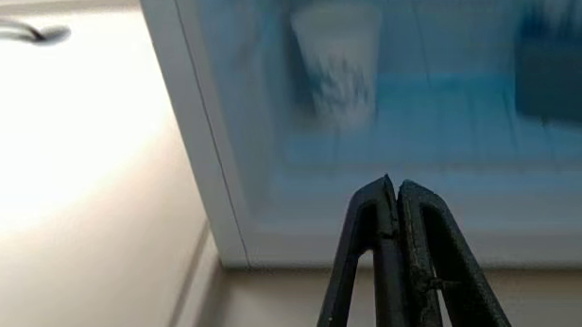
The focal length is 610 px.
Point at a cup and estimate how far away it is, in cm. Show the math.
Location: (336, 25)
Endpoints: (329, 122), (337, 0)
Size in the image = sqrt((337 - 329)^2 + (122 - 0)^2) = 122 px
Physical size ≈ 9.9 cm
Distance = focal length * physical size / size in the image = 610 * 9.9 / 122 = 49.5 cm
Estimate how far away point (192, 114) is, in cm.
39.1
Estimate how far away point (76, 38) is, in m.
0.866
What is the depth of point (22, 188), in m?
0.611
